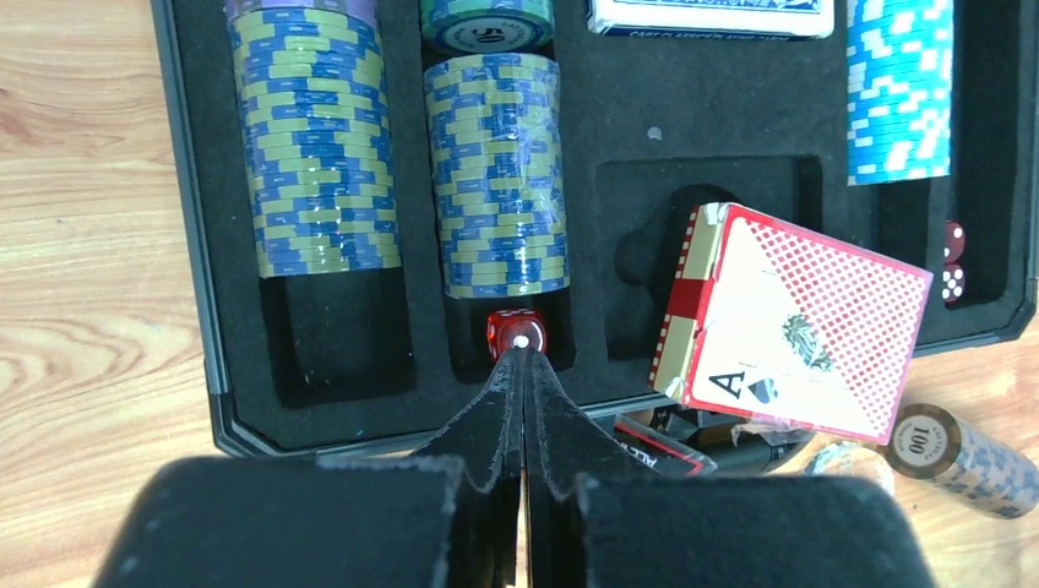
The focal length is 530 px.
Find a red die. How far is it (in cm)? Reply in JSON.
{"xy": [516, 327], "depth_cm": 17.6}
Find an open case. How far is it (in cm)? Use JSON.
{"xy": [195, 244], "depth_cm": 14.2}
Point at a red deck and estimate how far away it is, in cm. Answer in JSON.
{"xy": [797, 325], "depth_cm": 17.4}
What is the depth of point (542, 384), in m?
0.114
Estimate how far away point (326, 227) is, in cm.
13.7
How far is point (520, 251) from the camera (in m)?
0.150
